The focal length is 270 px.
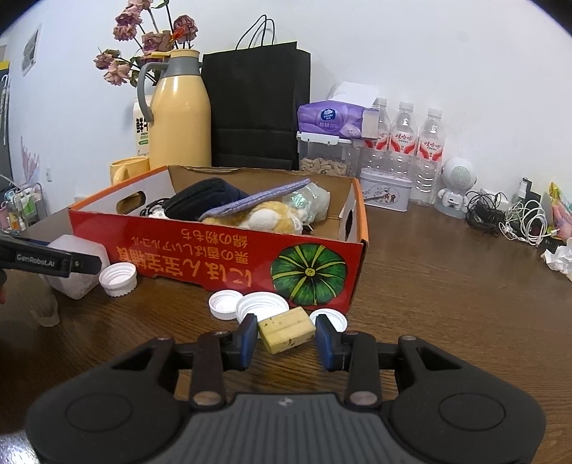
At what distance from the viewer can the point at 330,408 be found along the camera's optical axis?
5.3 centimetres

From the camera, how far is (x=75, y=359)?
0.485 ft

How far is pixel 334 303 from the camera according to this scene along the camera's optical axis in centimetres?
21.3

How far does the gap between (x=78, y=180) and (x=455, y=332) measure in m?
1.511

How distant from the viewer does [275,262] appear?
0.204 metres

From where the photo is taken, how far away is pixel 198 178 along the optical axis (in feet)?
1.391

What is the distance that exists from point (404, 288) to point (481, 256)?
0.671 ft

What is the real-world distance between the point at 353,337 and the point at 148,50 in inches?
26.56

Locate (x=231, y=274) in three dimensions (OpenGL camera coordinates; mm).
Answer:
(-46, -14, -220)

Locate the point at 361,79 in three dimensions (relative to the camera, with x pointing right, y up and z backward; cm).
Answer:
(17.2, 41.1, -49.2)

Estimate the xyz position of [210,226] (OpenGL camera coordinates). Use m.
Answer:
(-0.059, 0.024, -0.199)

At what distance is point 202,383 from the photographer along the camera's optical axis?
2.45 inches

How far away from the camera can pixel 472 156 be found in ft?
1.577

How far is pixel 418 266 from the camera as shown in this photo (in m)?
0.303

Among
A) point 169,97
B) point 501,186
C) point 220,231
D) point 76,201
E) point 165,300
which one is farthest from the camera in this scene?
point 76,201

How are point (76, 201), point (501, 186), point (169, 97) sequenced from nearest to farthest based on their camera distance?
point (169, 97), point (501, 186), point (76, 201)

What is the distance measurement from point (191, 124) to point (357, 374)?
525 millimetres

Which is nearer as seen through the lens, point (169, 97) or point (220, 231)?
point (220, 231)

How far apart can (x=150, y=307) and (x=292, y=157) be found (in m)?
0.425

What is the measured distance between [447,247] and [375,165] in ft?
0.865

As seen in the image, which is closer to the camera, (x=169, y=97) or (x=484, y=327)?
(x=484, y=327)

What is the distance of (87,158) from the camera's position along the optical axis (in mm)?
904
